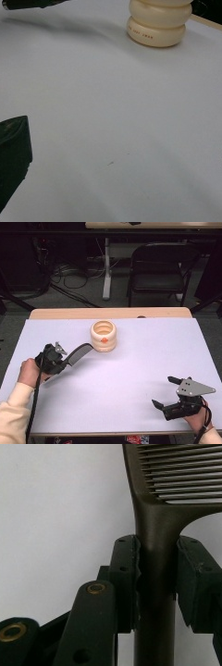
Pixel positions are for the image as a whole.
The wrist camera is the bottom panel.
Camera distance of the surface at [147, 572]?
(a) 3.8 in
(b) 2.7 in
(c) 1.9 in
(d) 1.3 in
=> (a)
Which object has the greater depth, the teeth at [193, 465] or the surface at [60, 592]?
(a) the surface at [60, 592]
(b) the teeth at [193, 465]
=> (a)
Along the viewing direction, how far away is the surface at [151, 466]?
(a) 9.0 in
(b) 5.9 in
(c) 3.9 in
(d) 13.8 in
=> (c)
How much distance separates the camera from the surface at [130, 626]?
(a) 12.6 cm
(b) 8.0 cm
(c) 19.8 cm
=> (b)
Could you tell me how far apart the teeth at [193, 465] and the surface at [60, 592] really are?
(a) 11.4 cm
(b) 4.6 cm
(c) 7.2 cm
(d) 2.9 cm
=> (a)
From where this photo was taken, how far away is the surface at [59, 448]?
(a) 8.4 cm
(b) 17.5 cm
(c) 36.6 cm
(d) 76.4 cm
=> (b)
